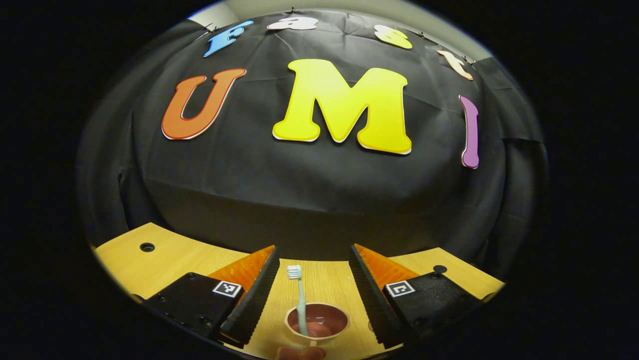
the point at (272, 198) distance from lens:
0.347 m
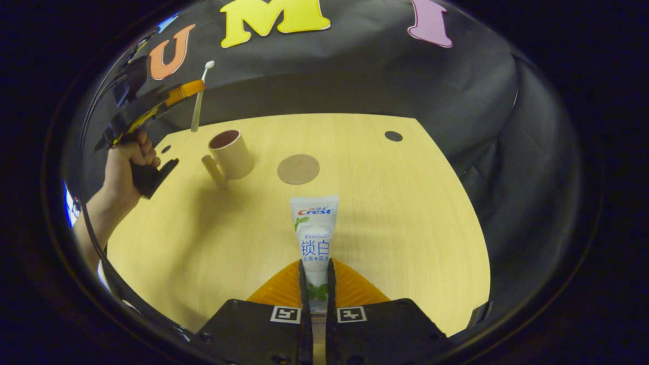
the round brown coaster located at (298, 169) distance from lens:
0.377 m
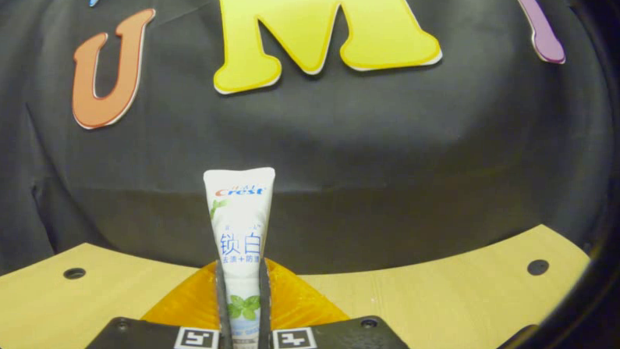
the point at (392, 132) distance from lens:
0.408 m
